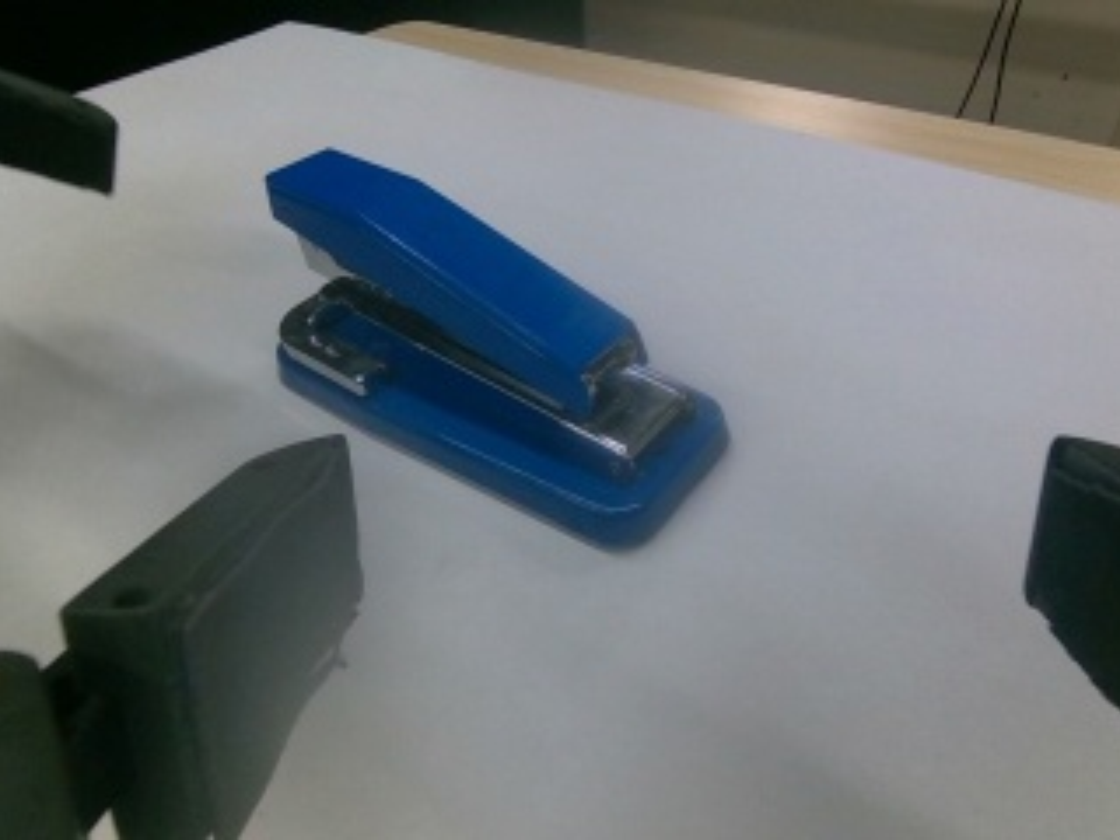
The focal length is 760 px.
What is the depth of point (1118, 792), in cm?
12.8
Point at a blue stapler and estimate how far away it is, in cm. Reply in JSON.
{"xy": [449, 344], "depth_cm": 19.7}
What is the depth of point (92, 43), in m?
0.724
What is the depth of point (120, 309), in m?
0.265
